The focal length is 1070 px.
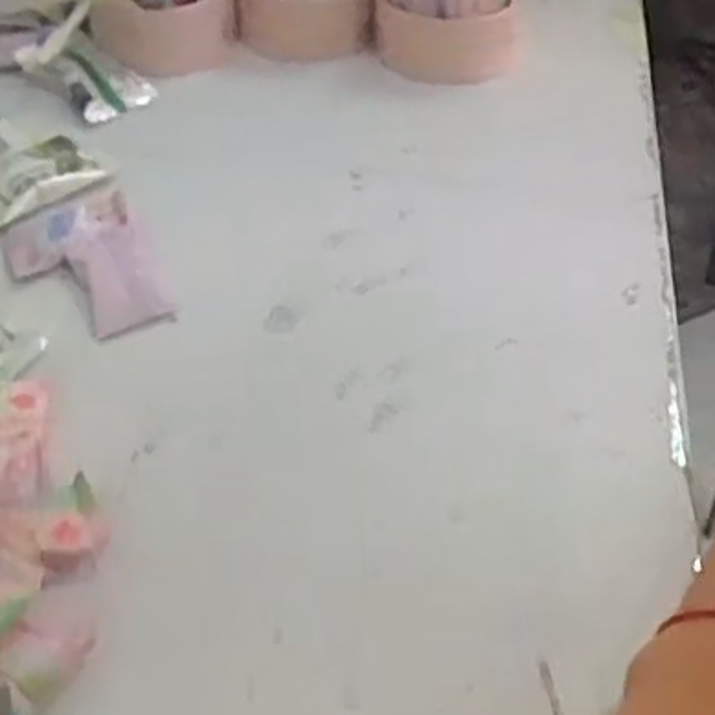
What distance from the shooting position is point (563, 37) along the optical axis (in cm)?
65.4

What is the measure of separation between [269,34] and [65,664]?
0.390 metres

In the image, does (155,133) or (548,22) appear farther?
(548,22)

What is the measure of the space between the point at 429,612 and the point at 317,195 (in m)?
0.232

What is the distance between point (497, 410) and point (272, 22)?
11.54 inches

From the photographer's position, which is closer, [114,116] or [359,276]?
[359,276]

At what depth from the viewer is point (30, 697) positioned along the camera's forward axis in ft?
1.144

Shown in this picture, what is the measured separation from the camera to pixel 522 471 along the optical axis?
1.391ft

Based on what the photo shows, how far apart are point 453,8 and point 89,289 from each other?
24.9cm

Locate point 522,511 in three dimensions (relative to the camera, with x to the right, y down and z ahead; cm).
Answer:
(6.4, 5.9, 41.3)

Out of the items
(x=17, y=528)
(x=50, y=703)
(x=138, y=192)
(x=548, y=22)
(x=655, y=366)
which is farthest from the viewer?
(x=548, y=22)

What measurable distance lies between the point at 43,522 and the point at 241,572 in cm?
7.2

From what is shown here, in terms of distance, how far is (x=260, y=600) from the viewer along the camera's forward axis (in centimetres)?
38.5

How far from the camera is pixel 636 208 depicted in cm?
54.1

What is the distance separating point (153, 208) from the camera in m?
0.524

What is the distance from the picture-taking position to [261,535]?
407mm

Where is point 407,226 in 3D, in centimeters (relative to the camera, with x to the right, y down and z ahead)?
(2.5, -6.4, 52.3)

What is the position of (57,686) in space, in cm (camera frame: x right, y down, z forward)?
(-9.5, 10.4, 35.3)

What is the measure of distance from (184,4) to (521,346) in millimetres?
281

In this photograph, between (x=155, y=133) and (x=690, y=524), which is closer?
(x=690, y=524)

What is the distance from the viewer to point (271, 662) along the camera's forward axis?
1.213 ft

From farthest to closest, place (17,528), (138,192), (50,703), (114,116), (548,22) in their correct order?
1. (548,22)
2. (114,116)
3. (138,192)
4. (17,528)
5. (50,703)

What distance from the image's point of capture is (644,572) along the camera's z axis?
39.2 centimetres
